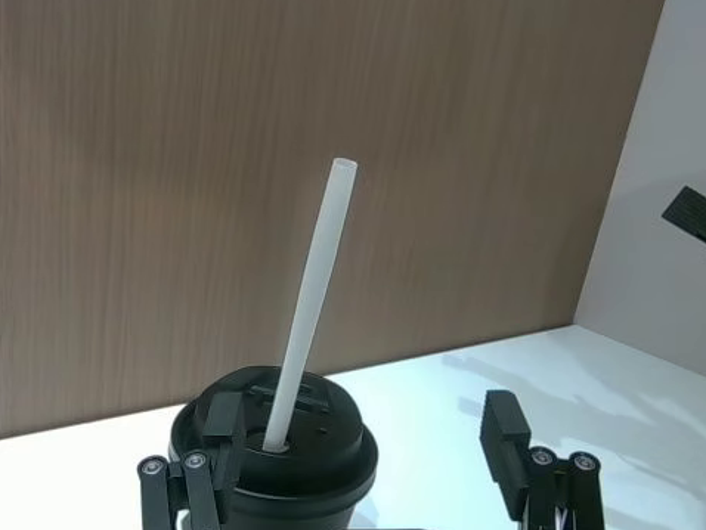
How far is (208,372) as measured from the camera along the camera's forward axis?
17.90 inches

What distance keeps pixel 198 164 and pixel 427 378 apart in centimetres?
31.2

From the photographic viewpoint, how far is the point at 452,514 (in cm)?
36.9

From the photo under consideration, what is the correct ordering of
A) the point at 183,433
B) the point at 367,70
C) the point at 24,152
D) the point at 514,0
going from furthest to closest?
the point at 514,0 > the point at 367,70 > the point at 24,152 > the point at 183,433

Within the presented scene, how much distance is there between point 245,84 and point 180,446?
0.860 feet

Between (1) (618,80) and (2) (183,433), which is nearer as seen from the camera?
(2) (183,433)

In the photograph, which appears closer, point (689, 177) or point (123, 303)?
point (123, 303)

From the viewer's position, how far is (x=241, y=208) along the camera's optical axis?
0.429m

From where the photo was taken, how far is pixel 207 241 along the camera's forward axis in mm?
418

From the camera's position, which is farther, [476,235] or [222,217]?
[476,235]

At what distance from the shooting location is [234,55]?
1.278ft

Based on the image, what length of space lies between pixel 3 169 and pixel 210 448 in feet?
0.796

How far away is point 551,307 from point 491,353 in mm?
170

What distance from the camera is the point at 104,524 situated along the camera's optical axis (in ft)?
1.004

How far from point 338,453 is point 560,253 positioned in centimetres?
62.2

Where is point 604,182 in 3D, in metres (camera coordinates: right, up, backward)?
(0.340, 0.111, -0.794)

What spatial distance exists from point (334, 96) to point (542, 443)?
0.338 m

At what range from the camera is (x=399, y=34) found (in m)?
0.477

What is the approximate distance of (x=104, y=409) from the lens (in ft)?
1.325

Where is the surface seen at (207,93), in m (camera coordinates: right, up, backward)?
(-0.096, 0.113, -0.385)

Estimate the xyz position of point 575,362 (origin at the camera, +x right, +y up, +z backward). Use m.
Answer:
(0.280, -0.123, -0.729)

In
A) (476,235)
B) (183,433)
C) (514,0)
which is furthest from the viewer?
(476,235)

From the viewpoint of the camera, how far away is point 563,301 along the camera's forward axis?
0.829 meters
